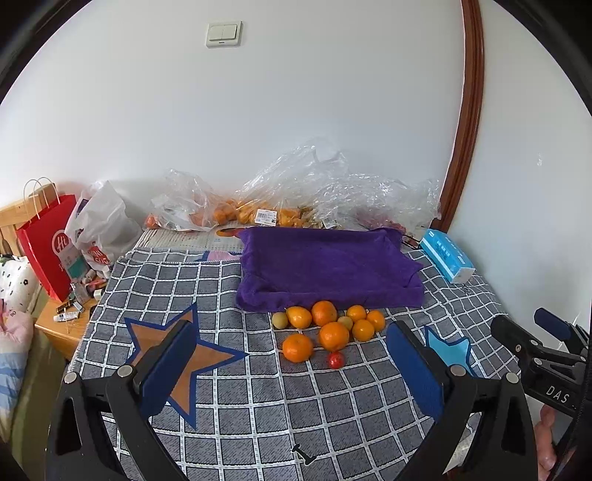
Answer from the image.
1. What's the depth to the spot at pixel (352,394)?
241 millimetres.
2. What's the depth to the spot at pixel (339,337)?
290 millimetres.
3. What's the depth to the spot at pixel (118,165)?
493 millimetres.
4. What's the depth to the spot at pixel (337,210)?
546 millimetres.
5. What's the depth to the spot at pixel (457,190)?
634 millimetres.
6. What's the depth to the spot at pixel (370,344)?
318 millimetres.
